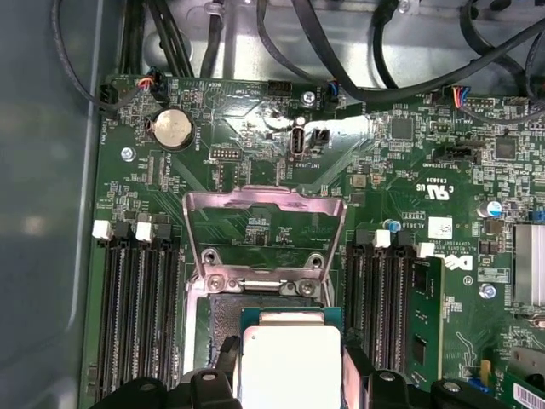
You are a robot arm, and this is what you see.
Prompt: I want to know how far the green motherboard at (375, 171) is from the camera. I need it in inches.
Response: 7.2 inches

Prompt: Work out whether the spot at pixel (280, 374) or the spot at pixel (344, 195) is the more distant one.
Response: the spot at pixel (344, 195)

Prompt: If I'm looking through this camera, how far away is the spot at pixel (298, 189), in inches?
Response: 7.2 inches

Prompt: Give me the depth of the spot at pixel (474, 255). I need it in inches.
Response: 7.1 inches

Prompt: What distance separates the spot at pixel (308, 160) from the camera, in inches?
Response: 7.2 inches

